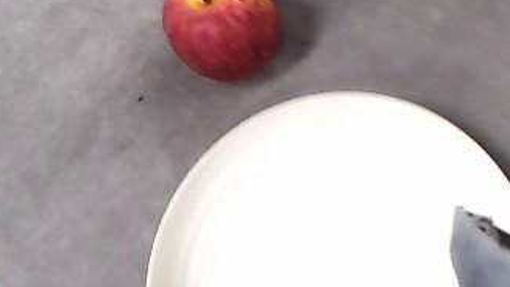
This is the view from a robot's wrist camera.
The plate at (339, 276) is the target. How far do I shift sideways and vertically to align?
Right: 0.061 metres, down: 0.157 metres.

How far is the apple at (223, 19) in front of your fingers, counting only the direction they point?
0.294 metres.

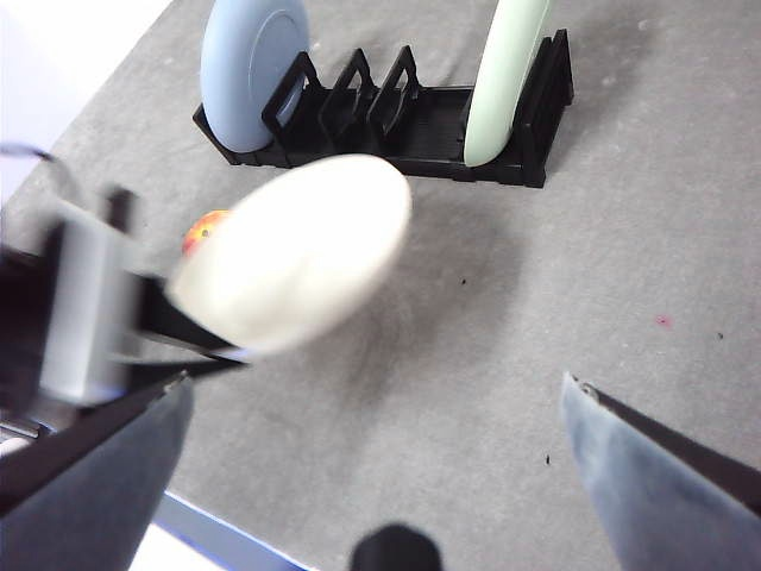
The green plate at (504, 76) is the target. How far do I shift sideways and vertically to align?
Right: 0.081 metres, up: 0.071 metres.

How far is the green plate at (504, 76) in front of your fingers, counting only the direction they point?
0.287 metres.

